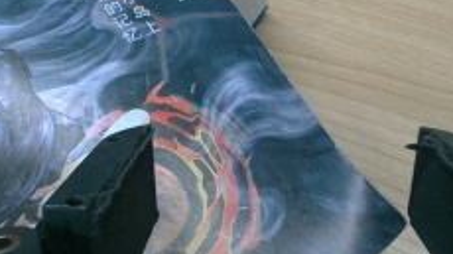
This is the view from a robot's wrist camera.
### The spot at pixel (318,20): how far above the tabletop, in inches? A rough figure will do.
0 inches

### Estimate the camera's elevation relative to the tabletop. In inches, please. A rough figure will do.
6 inches

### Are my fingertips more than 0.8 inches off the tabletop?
yes

